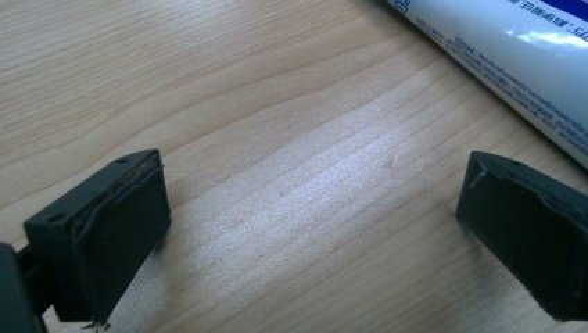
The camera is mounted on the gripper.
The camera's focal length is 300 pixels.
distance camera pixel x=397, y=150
Approximately 109 mm.
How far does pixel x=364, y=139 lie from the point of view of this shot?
Approximately 110 mm.
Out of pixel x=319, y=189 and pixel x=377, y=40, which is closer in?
Pixel x=319, y=189.
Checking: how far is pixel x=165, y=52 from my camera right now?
Approximately 124 mm.
